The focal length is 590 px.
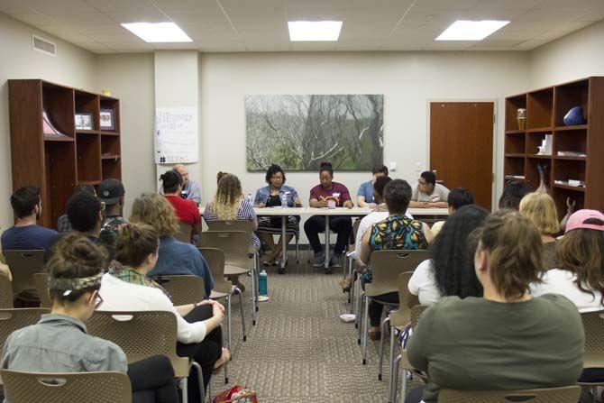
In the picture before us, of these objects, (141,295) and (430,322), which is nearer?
(430,322)

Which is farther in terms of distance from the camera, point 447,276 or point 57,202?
point 57,202

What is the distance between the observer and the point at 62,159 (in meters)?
6.38

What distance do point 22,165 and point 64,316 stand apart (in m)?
4.53

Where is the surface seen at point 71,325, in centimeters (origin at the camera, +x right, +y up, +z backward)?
(-68, -36, -174)

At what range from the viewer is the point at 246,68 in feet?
26.9

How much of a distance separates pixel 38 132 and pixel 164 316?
4211 mm

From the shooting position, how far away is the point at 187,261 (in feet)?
10.2

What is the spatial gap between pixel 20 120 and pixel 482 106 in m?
5.87

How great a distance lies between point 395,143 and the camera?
8.26m

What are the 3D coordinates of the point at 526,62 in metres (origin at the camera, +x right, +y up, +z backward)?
(3.14, 1.94, -8.20)

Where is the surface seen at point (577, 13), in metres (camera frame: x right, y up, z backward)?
(2.76, 1.89, -5.88)

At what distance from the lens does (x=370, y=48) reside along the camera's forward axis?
7918 mm

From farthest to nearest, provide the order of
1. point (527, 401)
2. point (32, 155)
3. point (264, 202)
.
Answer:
1. point (264, 202)
2. point (32, 155)
3. point (527, 401)

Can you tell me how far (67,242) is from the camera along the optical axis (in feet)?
6.10

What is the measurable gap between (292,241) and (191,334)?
19.5ft

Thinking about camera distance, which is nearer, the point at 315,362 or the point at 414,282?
the point at 414,282

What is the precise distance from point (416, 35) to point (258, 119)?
245cm

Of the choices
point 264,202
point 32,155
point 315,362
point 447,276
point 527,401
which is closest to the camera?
point 527,401

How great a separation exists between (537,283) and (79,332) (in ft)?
4.38

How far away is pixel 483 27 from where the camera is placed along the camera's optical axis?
22.0 feet

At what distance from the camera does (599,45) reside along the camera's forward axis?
6.25 m

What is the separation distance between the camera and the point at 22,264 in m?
3.68
